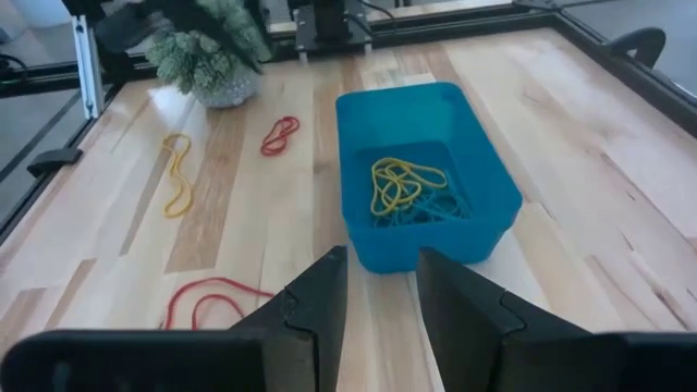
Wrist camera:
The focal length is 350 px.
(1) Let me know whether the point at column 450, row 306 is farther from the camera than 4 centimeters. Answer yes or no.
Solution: Yes
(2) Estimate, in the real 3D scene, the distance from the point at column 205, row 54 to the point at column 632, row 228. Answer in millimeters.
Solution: 465 millimeters
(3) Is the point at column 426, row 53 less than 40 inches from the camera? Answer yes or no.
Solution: Yes
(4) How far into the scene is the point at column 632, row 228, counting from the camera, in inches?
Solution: 11.8 inches
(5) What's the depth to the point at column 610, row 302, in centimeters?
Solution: 25.8 centimeters
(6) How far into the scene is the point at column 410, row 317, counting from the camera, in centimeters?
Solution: 26.5 centimeters
